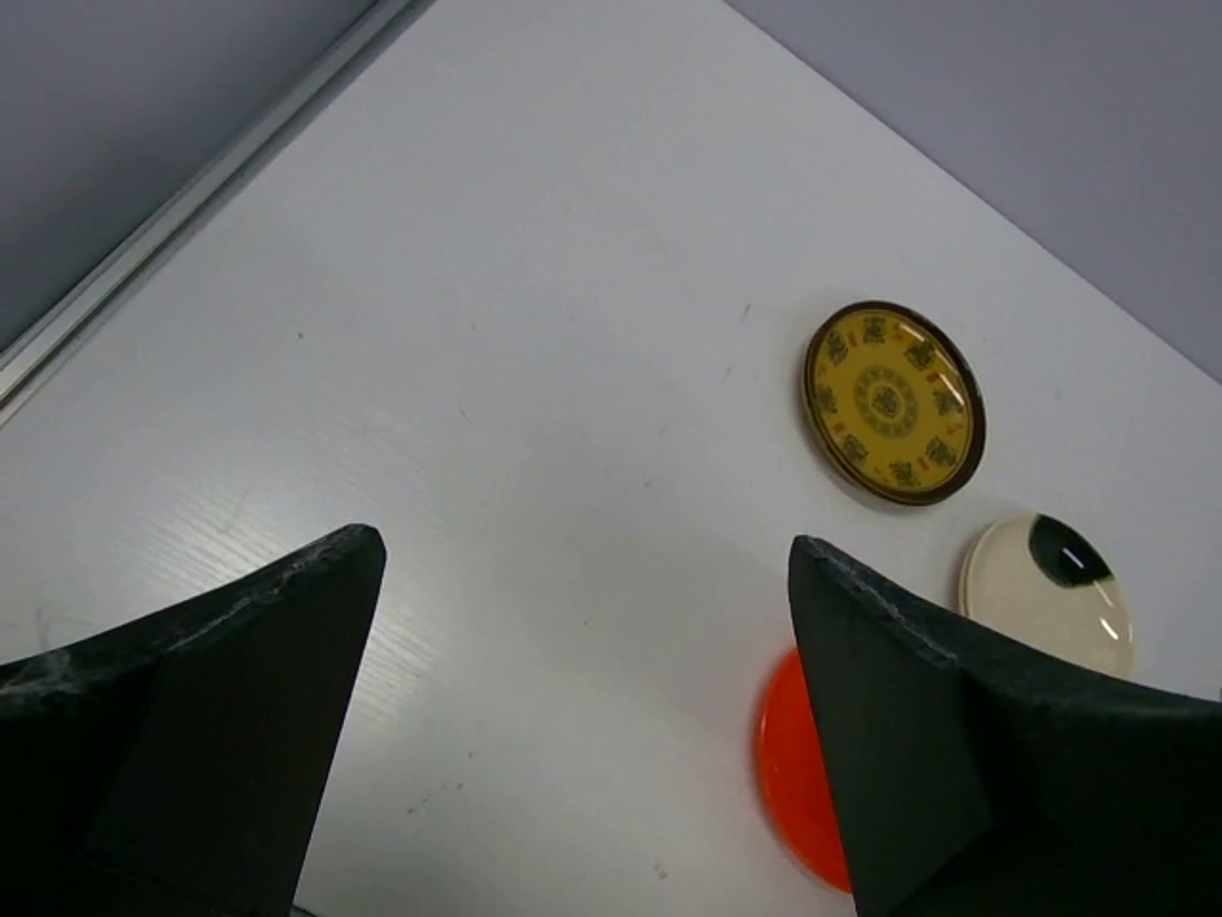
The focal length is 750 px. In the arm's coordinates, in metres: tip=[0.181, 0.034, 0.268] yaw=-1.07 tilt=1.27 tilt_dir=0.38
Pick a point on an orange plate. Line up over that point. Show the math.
Orange plate: pixel (791, 774)
Where the gripper would land: (409, 666)
Error right in the picture ≈ 0.216 m
Error up in the picture ≈ -0.051 m
Picture right, in the arm's axes = (cos(yaw), sin(yaw)) = (cos(-1.07), sin(-1.07)) = (0.480, -0.877)
Picture up, in the arm's axes = (-sin(yaw), cos(yaw)) = (0.877, 0.480)
Move = error right × picture right + error up × picture up = 0.216 × (0.480, -0.877) + (-0.051) × (0.877, 0.480) = (0.059, -0.214) m
New position = tip + move = (0.181, 0.034) + (0.059, -0.214) = (0.240, -0.180) m
Distance to move = √(0.059² + (-0.214)²) = 0.222 m
Lined up before the move (within 0.02 m)? 0.222 ≥ 0.02, so no
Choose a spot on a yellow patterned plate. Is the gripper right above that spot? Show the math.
Yellow patterned plate: pixel (888, 386)
Where the gripper would land: (409, 666)
Error right in the picture ≈ 0.314 m
Error up in the picture ≈ 0.208 m
Picture right, in the arm's axes = (cos(yaw), sin(yaw)) = (cos(-1.07), sin(-1.07)) = (0.480, -0.877)
Picture up, in the arm's axes = (-sin(yaw), cos(yaw)) = (0.877, 0.480)
Move = error right × picture right + error up × picture up = 0.314 × (0.480, -0.877) + 0.208 × (0.877, 0.480) = (0.333, -0.176) m
New position = tip + move = (0.181, 0.034) + (0.333, -0.176) = (0.514, -0.142) m
Distance to move = √(0.333² + (-0.176)²) = 0.377 m
Lined up (within 0.02 m)? 0.377 ≥ 0.02, so no
